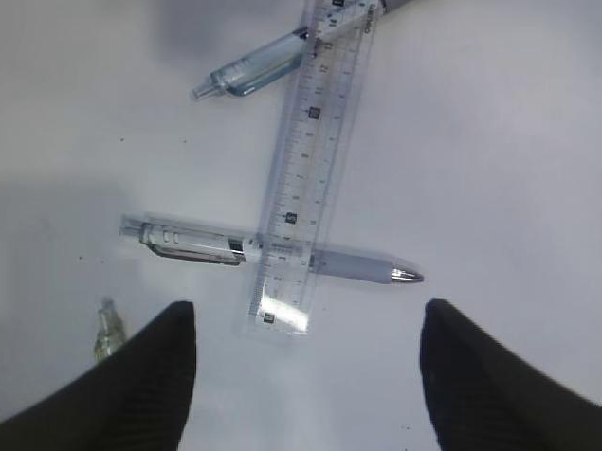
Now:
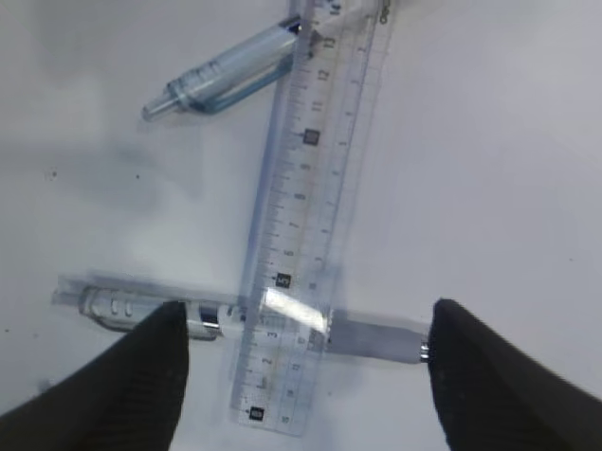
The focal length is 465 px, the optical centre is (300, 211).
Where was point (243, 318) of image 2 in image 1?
[260, 246]
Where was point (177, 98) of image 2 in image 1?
[218, 83]
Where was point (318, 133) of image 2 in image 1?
[319, 110]
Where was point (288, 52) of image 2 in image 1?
[299, 52]
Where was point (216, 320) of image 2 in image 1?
[241, 248]
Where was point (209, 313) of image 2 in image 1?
[235, 243]
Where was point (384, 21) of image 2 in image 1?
[367, 31]
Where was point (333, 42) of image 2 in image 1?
[331, 45]
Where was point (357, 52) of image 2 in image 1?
[349, 53]
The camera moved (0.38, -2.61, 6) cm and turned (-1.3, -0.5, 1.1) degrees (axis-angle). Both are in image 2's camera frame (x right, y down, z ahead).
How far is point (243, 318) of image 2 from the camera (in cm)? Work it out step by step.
Same point in image 1: (260, 246)
Lens distortion: small
Corrected for the turn = (260, 246) rotated by (1.3, 0.5, -1.1) degrees = (265, 236)
Shift in y = 236 - 318 = -82 px
Pixels from centre = 236 - 211 = 25 px
Depth = (focal length · move down - pixels from centre · move ahead) / shift = (465 · (-2.61) - 25 · 6) / (-82) = (-1213.65 - 150) / (-82) = -1363.65 / (-82) = 16.6 cm
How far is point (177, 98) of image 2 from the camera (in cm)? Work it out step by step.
Same point in image 1: (218, 83)
Lens distortion: small
Corrected for the turn = (218, 83) rotated by (1.3, 0.5, -1.1) degrees = (219, 73)
Shift in x = 219 - 177 = 42 px
Pixels from centre = 219 - 300 = -81 px
Depth = (focal length · move right - pixels from centre · move ahead) / shift = (465 · 0.38 - (-81) · 6) / 42 = (176.7 - (-486)) / 42 = 662.7 / 42 = 15.8 cm
